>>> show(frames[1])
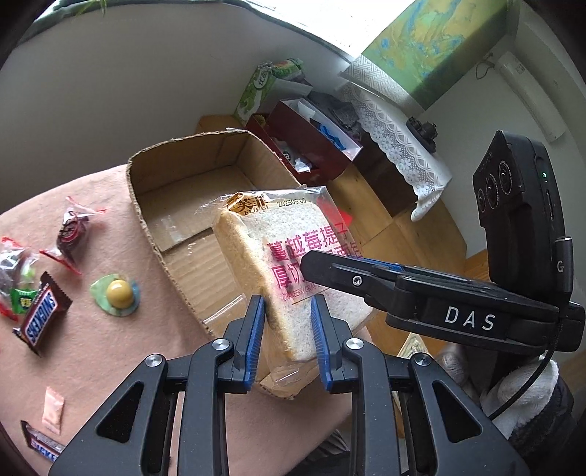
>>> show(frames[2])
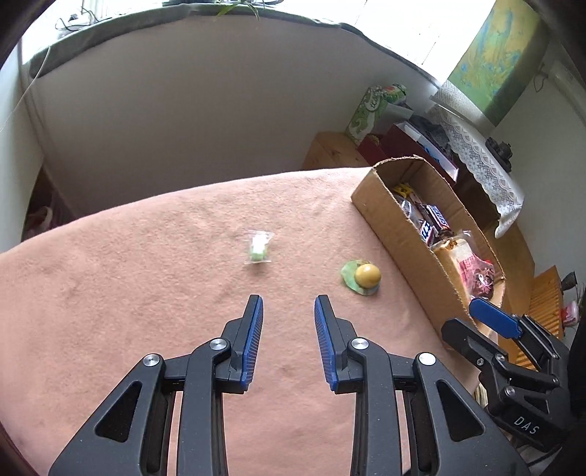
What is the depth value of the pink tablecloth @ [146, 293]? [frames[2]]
17.2cm

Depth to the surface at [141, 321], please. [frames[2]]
15.9cm

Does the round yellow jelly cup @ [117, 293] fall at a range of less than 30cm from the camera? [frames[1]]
yes

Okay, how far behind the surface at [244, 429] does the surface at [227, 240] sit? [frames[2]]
8.2cm

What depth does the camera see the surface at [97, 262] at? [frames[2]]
16.6cm

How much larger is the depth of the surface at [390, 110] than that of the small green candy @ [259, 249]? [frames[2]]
46.5cm

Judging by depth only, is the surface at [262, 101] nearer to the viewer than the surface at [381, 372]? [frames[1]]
no

